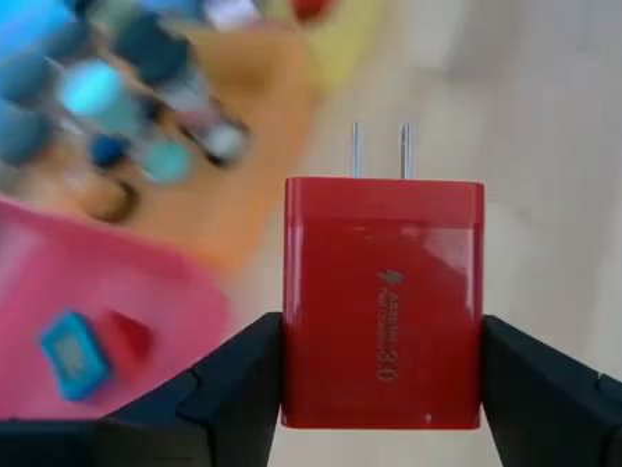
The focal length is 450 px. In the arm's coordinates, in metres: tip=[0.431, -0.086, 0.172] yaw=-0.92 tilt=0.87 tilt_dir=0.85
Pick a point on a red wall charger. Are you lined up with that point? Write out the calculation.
Red wall charger: pixel (383, 301)
Going straight down, the gripper lands at: (377, 333)
Error right in the picture ≈ 0.003 m
Error up in the picture ≈ 0.003 m
Picture right, in the arm's axes = (cos(yaw), sin(yaw)) = (cos(-0.92), sin(-0.92)) = (0.606, -0.796)
Picture up, in the arm's axes = (-sin(yaw), cos(yaw)) = (0.796, 0.606)
Move = error right × picture right + error up × picture up = 0.003 × (0.606, -0.796) + 0.003 × (0.796, 0.606) = (0.004, -0.001) m
Target = tip + move = (0.431, -0.086) + (0.004, -0.001) = (0.435, -0.087) m
Distance to move = √(0.004² + (-0.001)²) = 0.004 m
Lined up (within 0.02 m)? 0.004 < 0.02, so yes
